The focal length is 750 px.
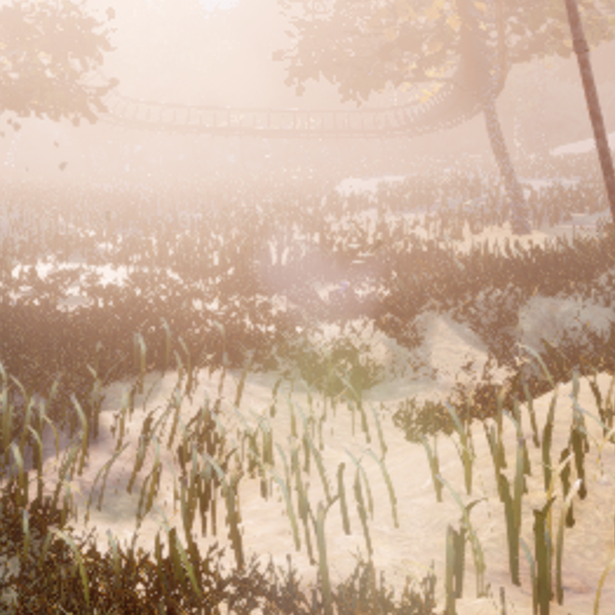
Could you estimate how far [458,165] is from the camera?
203 feet

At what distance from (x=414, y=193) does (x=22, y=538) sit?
36.5 m

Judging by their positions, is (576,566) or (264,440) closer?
(576,566)

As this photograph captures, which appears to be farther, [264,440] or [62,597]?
[264,440]

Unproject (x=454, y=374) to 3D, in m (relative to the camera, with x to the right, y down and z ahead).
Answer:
(3.02, 1.23, 16.41)

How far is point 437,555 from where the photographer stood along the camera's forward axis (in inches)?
319

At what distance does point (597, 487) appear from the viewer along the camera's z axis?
9.12 meters

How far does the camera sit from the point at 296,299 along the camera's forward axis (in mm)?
22334

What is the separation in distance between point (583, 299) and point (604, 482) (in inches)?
391

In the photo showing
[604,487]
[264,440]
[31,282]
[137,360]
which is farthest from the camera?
[31,282]

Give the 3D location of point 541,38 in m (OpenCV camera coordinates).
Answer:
(10.60, -12.31, 33.03)

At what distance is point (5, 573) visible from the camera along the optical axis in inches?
325

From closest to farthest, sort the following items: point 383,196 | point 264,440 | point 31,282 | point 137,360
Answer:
point 264,440 < point 137,360 < point 31,282 < point 383,196

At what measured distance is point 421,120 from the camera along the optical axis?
4389cm

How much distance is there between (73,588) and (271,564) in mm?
2136

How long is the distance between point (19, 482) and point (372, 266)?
18.6m

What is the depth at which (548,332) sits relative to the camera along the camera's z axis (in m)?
18.1

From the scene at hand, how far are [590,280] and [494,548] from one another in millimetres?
12144

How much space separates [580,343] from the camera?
17.8m

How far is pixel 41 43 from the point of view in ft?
74.4

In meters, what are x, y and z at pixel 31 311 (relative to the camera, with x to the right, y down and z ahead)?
(-7.60, -0.02, 20.60)

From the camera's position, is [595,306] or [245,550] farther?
[595,306]

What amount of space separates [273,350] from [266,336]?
59 cm
